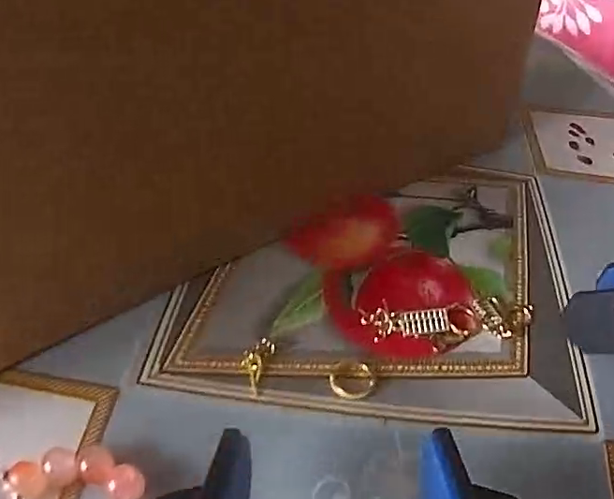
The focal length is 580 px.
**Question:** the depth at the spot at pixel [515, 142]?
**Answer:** about 26.6 centimetres

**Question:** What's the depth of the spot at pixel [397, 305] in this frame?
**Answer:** about 18.0 centimetres

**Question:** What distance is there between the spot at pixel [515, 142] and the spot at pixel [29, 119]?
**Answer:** about 22.2 centimetres

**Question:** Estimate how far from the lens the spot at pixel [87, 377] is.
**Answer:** about 15.5 centimetres

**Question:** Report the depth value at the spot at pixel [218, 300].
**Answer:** about 17.9 centimetres

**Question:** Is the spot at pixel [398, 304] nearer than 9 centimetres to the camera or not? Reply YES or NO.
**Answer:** NO

